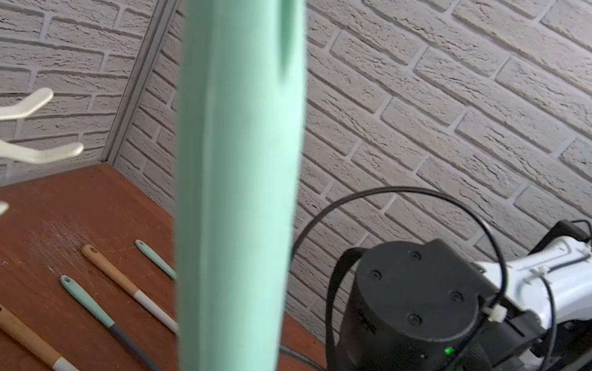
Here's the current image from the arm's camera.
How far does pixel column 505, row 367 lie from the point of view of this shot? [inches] 11.2 inches
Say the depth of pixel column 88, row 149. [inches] 32.6 inches
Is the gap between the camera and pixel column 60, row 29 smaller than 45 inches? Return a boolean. true
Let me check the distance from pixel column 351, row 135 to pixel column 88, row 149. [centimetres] 60.2 centimetres
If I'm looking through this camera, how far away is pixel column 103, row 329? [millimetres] 514 millimetres
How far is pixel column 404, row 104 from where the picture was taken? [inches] 29.3 inches
